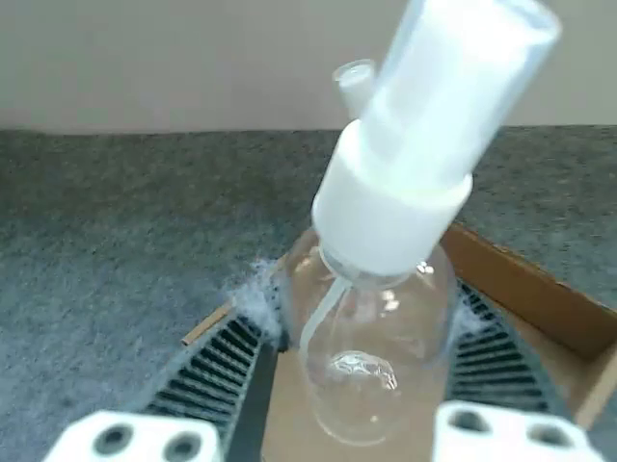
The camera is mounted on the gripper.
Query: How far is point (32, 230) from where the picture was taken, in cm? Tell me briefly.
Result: Roughly 36.1 centimeters.
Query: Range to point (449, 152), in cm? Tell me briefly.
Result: Roughly 7.0 centimeters from the viewpoint.
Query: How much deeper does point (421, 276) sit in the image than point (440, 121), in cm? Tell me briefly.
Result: Estimated 3.4 centimeters.
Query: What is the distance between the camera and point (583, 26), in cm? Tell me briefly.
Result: 28.8 centimeters, roughly.
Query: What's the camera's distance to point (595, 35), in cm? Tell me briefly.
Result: Its depth is about 29.1 centimeters.
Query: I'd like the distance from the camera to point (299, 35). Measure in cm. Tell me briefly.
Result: Somewhere near 32.8 centimeters.
